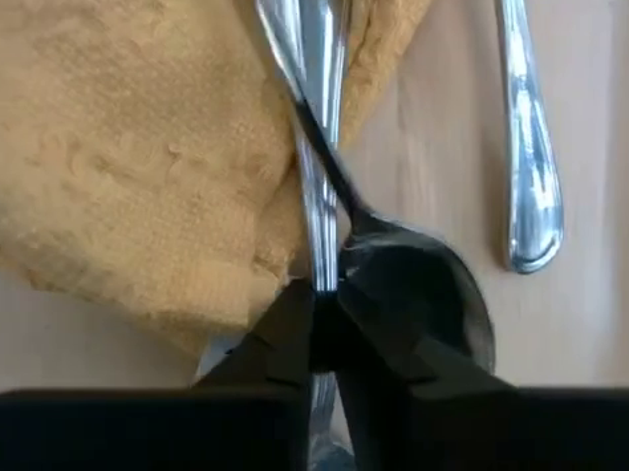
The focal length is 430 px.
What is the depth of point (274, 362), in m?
0.066
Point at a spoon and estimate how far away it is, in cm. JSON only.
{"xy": [390, 254], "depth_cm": 11.1}
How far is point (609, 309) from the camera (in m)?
0.131
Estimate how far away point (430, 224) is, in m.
0.116
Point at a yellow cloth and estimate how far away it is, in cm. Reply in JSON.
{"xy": [69, 121], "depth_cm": 8.3}
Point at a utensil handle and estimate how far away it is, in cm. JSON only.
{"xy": [535, 218], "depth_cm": 12.0}
